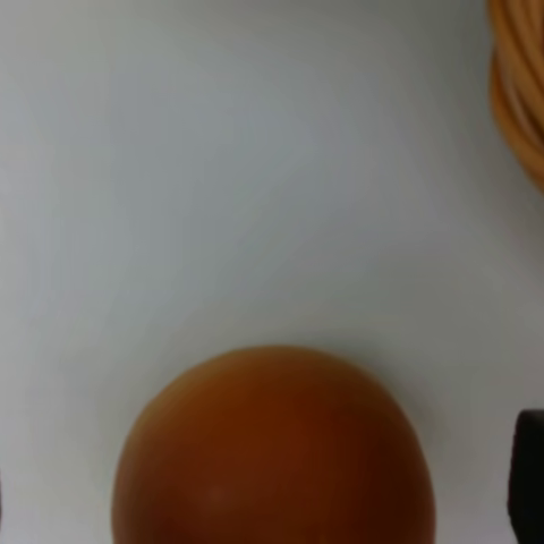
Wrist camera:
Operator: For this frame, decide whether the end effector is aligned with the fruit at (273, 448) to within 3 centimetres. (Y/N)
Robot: Y
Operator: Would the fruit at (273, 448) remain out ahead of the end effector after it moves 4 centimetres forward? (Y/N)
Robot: N
